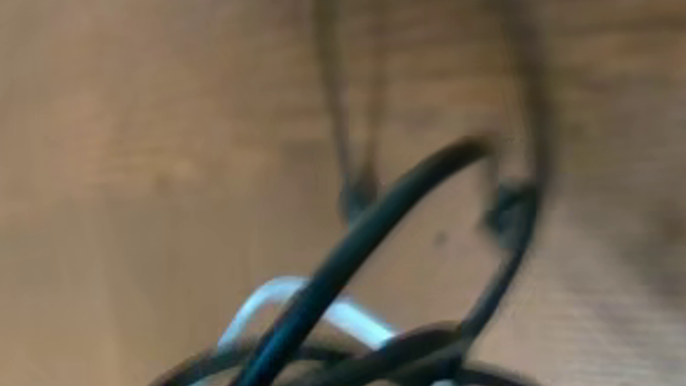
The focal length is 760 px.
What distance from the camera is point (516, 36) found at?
31.4 cm

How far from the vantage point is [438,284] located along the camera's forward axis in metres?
0.351

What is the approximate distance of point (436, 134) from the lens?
1.136 ft

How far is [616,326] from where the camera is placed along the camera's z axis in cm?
29.1

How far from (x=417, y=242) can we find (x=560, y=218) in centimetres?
7.5

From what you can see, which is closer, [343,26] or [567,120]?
[567,120]

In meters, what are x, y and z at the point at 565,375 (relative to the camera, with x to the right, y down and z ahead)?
(0.092, 0.075, 0.308)

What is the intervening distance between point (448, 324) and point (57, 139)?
392 millimetres

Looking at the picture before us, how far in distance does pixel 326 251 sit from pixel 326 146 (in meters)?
0.055

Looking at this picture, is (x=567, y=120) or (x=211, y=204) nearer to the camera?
(x=567, y=120)

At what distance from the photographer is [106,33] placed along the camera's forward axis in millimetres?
540

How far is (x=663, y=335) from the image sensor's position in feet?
0.914

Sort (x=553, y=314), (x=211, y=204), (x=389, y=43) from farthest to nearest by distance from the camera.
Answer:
(x=211, y=204)
(x=389, y=43)
(x=553, y=314)

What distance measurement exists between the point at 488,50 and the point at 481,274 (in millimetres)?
96

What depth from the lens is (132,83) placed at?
0.524 m

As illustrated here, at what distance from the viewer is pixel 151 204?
1.704 ft

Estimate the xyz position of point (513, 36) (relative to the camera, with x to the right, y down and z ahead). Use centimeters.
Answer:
(7.0, -6.3, 31.5)

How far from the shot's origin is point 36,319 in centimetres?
66.8

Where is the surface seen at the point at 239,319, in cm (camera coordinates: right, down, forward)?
(-6.3, 7.7, 45.9)

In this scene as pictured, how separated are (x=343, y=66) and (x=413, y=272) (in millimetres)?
108

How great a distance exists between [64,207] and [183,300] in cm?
17.2

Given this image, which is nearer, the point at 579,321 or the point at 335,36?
the point at 579,321

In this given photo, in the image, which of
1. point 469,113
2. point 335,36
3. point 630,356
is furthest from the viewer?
point 335,36
